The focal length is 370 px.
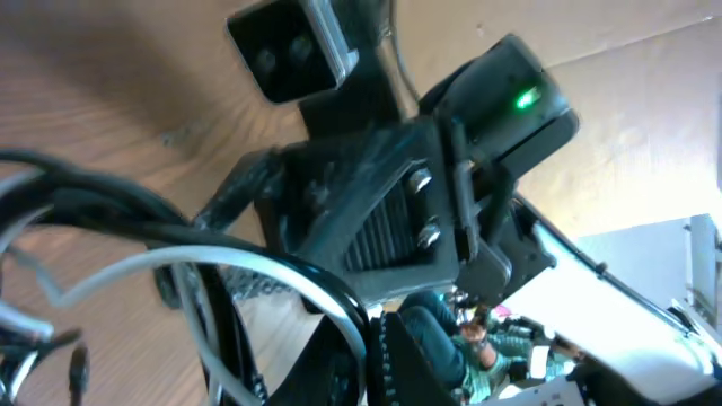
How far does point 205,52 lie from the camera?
0.466 meters

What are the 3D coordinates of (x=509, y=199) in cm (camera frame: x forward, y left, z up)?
(22.0, -8.7, 0.3)

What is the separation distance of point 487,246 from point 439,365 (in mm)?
1756

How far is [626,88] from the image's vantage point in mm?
746

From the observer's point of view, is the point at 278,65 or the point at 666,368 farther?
the point at 666,368

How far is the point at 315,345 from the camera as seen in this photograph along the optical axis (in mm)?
73

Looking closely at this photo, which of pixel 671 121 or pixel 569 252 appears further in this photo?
pixel 671 121

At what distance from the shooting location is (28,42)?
267 mm

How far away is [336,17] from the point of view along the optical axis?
143 mm

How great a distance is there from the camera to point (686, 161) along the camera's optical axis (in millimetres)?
776

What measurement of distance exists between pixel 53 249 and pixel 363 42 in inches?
10.24

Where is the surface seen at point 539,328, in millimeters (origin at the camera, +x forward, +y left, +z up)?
(274, -132, -94)

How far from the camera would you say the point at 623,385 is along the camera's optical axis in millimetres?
323

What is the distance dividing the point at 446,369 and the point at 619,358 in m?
1.680

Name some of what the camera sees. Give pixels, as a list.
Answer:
- white cable [202, 258]

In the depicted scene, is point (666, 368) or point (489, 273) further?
point (666, 368)

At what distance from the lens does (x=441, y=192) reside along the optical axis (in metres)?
0.133

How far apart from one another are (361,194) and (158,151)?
329 mm
